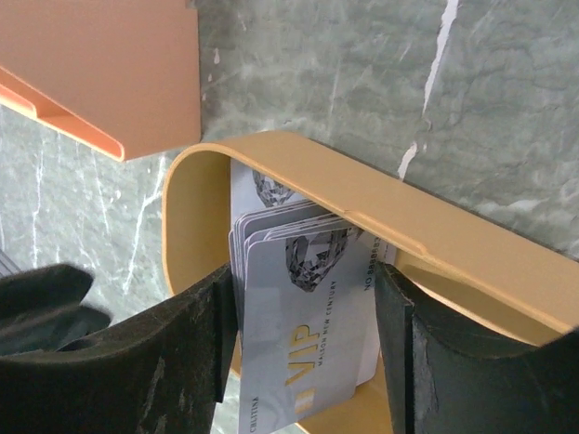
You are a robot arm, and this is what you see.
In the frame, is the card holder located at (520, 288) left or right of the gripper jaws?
Right.

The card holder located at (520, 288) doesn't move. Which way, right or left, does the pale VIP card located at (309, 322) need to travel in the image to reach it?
Right.

